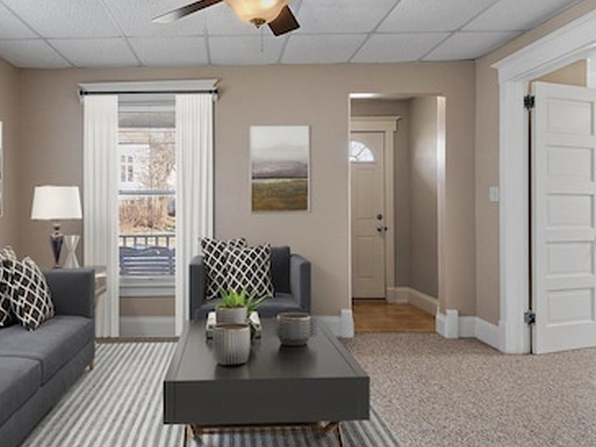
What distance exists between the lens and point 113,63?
478cm

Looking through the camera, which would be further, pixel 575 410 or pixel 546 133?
pixel 546 133

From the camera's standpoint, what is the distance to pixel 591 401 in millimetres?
3773

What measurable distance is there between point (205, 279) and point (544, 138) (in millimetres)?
3025

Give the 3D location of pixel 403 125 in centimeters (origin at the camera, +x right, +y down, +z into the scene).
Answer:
(132, -128, 719)

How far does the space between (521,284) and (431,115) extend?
2368 mm

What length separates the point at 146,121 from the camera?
522 cm

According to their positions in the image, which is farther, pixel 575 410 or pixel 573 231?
pixel 573 231

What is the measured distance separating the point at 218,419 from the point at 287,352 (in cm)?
63

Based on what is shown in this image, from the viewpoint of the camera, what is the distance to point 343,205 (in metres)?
5.34

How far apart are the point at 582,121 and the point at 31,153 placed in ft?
16.4

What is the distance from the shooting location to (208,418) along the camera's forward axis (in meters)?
2.28

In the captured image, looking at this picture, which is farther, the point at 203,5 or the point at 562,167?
the point at 562,167

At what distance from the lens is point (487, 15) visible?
13.3 ft

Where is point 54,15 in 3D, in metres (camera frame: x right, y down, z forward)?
(-1.70, -1.46, 3.49)

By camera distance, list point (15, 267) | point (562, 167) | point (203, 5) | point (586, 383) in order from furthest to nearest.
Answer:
1. point (562, 167)
2. point (586, 383)
3. point (15, 267)
4. point (203, 5)

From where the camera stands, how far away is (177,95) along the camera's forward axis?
5001 mm

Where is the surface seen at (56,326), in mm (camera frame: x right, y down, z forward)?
(-1564, 670, 3322)

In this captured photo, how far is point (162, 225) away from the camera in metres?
5.29

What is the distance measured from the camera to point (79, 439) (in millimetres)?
2761

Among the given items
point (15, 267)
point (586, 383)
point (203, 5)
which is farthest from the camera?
point (586, 383)

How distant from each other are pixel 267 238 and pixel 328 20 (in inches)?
84.6

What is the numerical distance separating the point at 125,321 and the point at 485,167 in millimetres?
3666
